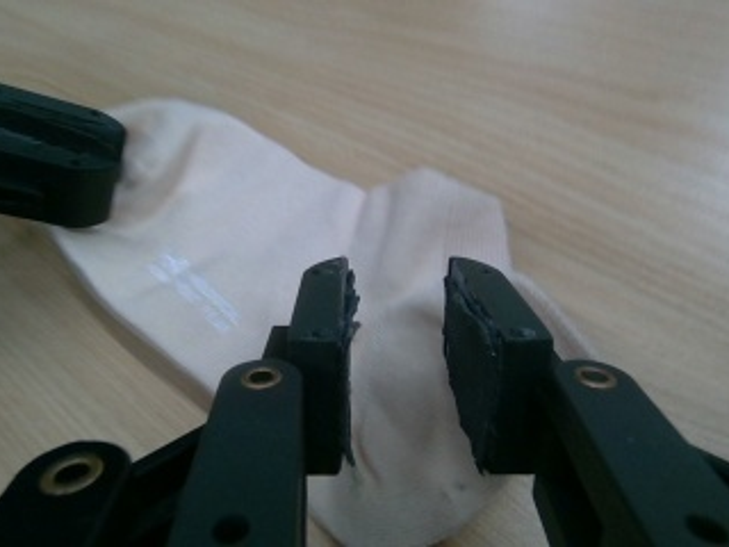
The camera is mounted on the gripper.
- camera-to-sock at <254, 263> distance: 6.4 inches
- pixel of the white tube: White tube not found
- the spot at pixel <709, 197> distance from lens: 6.1 inches
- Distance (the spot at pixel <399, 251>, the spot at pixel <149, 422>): 3.4 inches
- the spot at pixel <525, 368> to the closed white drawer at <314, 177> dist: No closed white drawer visible
